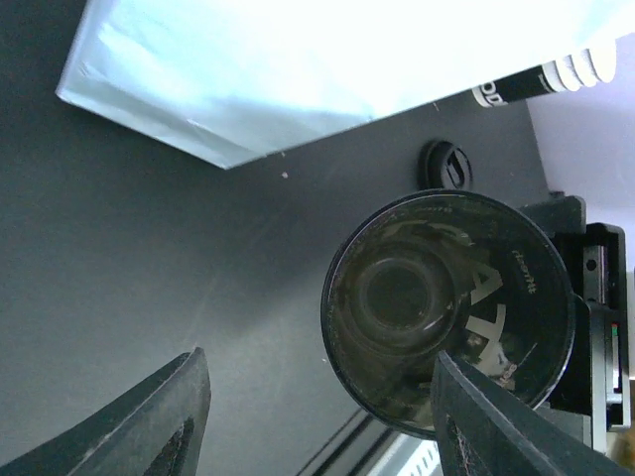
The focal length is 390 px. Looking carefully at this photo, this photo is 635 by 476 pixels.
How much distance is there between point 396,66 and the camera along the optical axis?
15.6 cm

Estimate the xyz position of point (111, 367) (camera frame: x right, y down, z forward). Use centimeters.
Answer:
(-12.6, 7.7, 23.6)

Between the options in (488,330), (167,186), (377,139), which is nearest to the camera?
(488,330)

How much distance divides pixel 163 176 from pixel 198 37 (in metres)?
0.125

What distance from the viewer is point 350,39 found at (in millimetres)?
146

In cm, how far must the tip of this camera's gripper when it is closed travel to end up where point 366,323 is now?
8.5

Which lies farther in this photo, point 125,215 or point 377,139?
point 377,139

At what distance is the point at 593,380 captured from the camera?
0.175 metres

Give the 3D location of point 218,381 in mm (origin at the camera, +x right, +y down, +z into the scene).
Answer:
(-71, 101, 278)

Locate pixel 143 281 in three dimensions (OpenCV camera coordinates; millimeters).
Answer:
(-113, 26, 250)

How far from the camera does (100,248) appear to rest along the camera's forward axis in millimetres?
235

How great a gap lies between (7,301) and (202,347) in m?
0.116

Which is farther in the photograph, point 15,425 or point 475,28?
point 15,425

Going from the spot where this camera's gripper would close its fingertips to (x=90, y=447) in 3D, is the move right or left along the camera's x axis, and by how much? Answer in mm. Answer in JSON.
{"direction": "left", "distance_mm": 32}

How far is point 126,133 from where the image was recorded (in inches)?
9.74

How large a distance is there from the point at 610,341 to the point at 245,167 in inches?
9.87

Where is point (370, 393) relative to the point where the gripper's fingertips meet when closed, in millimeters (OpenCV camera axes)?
(18, 21, 43)

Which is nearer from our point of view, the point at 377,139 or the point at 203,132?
the point at 203,132

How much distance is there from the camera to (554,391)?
0.185m

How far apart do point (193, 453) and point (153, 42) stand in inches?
6.18

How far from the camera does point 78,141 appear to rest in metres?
0.231

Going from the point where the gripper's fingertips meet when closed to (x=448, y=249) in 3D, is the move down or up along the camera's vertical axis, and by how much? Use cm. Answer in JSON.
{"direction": "up", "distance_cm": 2.9}

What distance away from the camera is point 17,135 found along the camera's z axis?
212 millimetres

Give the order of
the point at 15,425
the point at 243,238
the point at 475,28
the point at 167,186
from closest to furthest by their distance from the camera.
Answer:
the point at 475,28 < the point at 15,425 < the point at 167,186 < the point at 243,238

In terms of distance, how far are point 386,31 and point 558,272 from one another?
10.4 cm

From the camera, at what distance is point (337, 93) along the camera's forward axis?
0.179m

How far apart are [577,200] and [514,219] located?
80 millimetres
